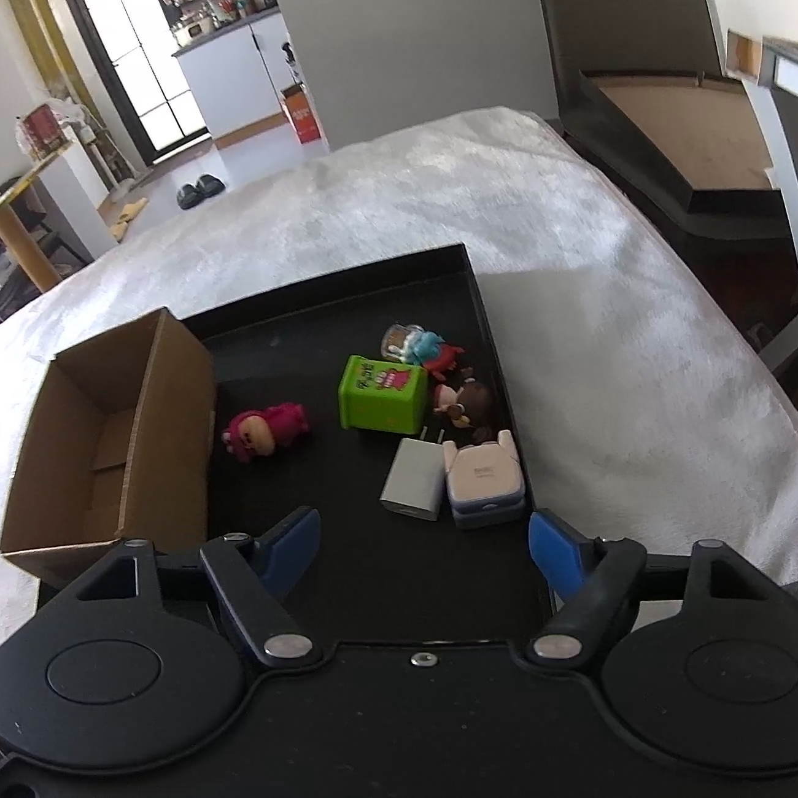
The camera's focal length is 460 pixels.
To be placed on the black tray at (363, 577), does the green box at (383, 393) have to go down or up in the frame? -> down
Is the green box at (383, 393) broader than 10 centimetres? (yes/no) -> no
